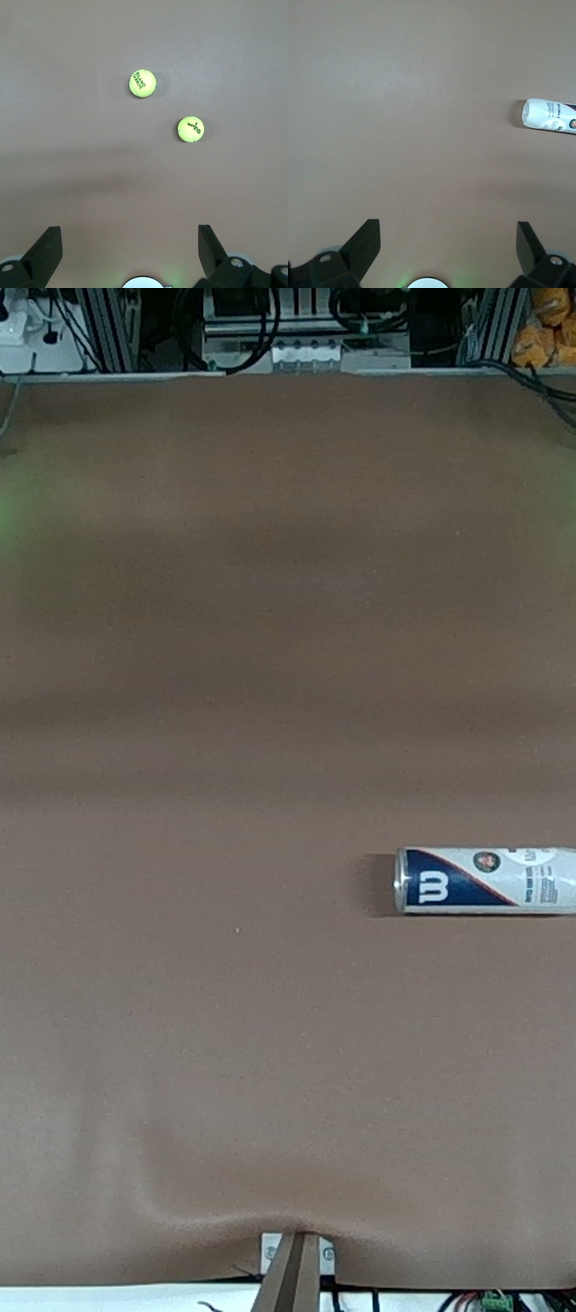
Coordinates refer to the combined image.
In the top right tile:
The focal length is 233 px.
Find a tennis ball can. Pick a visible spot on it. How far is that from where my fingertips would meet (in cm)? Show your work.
Where the fingertips would meet: pixel (448, 234), depth ≈ 16.4 cm
Tennis ball can: pixel (568, 119), depth ≈ 56.8 cm
Forward = object depth - fingertip depth = 56.8 - 16.4 = 40.4 cm
Right of the fingertips ≈ 26.7 cm
Down from the fingertips ≈ -13.0 cm
Distance = √(forward² + right² + down²) = √(40.4² + 26.7² + (-13.0)²) = 50.1 cm
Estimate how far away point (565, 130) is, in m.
0.59
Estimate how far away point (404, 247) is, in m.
0.69
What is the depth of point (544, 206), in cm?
67.6
